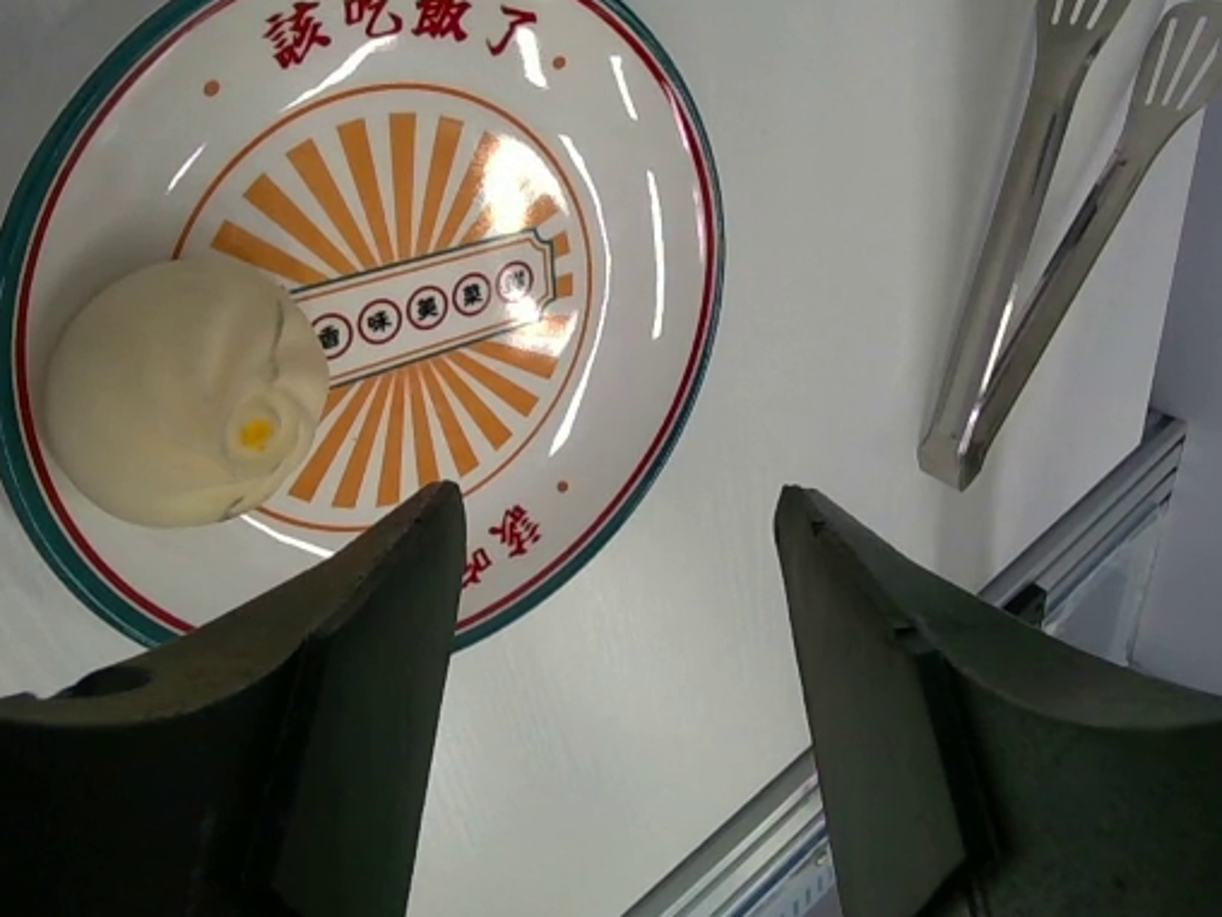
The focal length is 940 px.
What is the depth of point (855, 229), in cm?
37.5
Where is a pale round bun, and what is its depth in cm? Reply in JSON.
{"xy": [188, 379], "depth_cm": 18.5}
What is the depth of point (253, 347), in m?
0.194
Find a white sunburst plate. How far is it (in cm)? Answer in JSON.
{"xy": [412, 119], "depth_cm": 23.4}
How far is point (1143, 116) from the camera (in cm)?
47.3
